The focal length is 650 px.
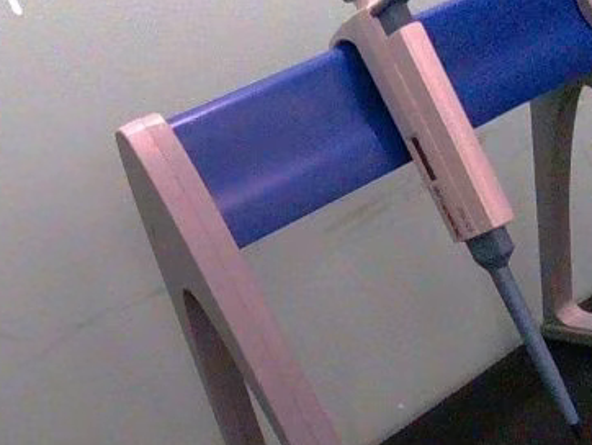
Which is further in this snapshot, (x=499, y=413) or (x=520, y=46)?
(x=499, y=413)

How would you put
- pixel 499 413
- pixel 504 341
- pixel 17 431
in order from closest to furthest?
pixel 17 431 < pixel 499 413 < pixel 504 341

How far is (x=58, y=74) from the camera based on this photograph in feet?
1.266

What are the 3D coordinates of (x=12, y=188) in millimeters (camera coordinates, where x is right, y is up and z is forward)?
(-170, 21, 372)

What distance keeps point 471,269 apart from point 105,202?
27.1 centimetres

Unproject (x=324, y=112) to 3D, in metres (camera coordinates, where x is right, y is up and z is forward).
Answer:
(0.010, 0.040, 0.240)

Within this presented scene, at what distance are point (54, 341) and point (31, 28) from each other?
0.624 ft

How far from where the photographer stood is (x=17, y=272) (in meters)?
0.371

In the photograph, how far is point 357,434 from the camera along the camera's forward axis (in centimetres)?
45.4

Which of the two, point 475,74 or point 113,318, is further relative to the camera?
point 113,318

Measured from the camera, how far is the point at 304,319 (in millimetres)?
433

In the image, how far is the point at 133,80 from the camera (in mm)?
403

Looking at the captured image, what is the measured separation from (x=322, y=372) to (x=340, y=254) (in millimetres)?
83

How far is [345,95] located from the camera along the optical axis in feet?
0.800

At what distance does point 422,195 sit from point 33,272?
10.79 inches

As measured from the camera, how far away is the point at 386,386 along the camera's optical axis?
0.458 metres

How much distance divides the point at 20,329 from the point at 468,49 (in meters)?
0.286

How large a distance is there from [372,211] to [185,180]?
0.846ft

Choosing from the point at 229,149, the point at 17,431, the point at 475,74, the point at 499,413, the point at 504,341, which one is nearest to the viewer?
the point at 229,149

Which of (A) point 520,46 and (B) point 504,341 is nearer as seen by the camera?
(A) point 520,46

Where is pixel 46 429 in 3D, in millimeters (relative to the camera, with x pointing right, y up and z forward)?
(-151, -126, 369)

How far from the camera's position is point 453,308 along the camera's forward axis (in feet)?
1.575

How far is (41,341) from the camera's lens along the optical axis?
1.223 feet
